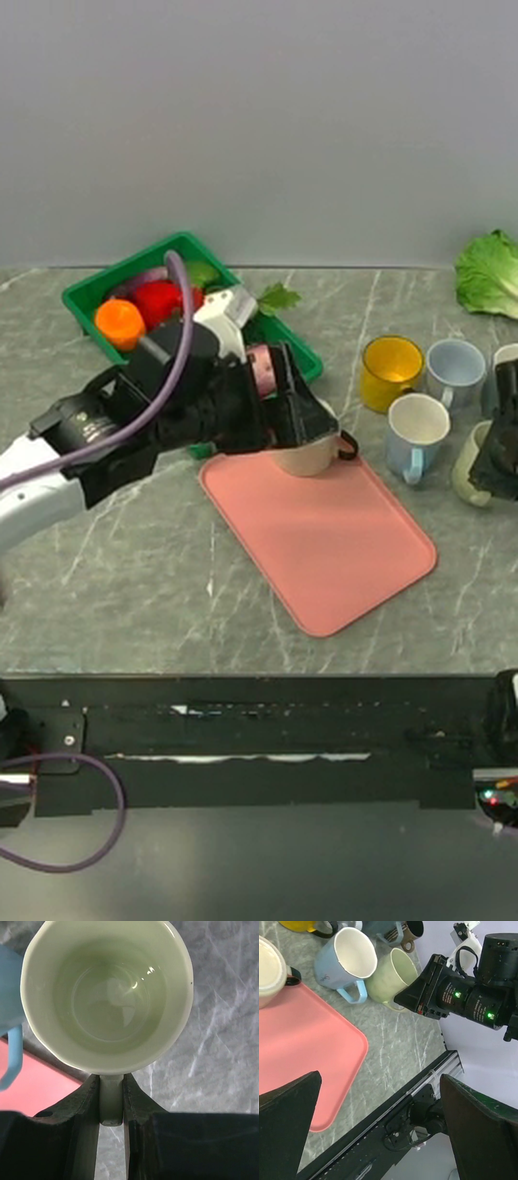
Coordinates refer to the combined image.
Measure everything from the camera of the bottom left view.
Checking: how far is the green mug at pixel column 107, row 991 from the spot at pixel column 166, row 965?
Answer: 0.055 m
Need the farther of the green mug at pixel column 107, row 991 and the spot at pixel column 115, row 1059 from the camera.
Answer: the green mug at pixel column 107, row 991
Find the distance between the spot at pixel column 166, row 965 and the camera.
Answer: 0.114 m
